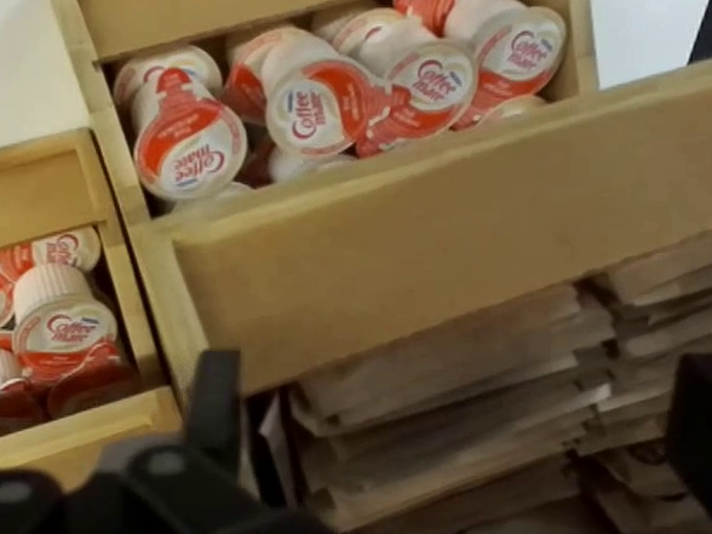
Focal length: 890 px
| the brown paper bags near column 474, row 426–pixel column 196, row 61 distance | 14.6 cm. |
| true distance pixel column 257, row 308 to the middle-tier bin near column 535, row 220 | 6.3 cm. |
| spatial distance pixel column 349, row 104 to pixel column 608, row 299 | 11.9 cm. |
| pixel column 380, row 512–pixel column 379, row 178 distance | 7.6 cm. |
